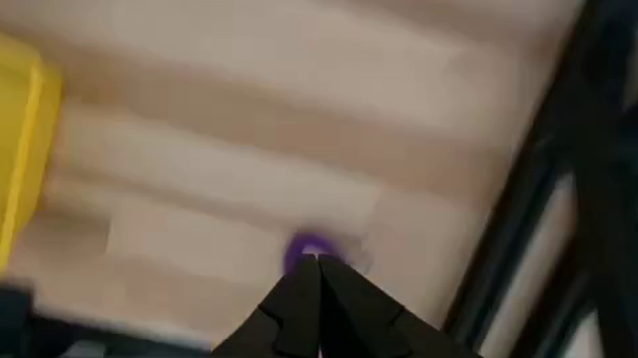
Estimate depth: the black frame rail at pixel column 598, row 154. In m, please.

approx. 0.225 m

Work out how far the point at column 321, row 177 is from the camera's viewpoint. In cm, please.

approx. 26.8 cm

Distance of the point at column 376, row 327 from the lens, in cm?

approx. 6.8 cm

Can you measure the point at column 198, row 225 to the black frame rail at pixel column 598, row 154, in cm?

approx. 21.9 cm

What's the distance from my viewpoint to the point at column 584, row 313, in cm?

approx. 28.8 cm

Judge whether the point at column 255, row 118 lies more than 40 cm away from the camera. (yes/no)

no

